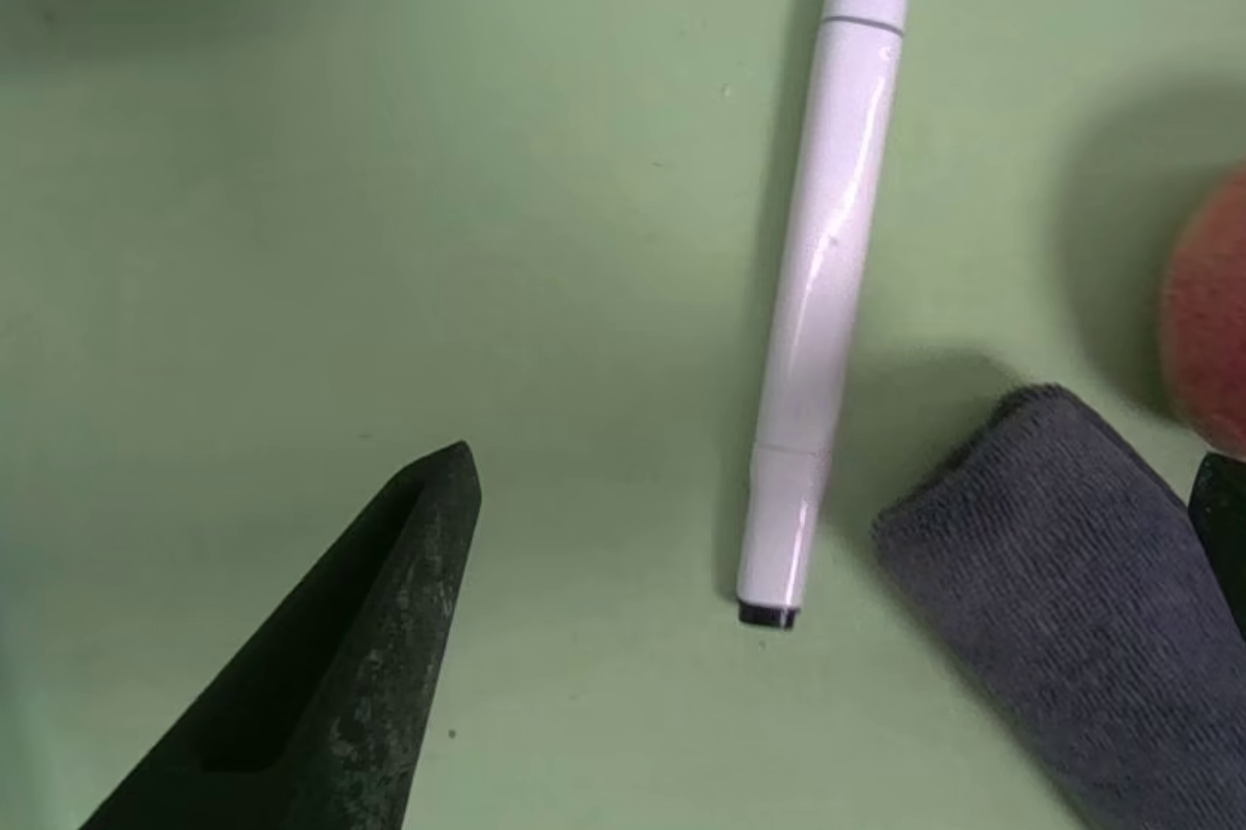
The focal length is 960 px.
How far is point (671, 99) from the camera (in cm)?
19.1
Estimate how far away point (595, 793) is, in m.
0.210
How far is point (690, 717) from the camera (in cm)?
20.9
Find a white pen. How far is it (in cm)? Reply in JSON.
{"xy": [860, 29], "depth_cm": 17.8}
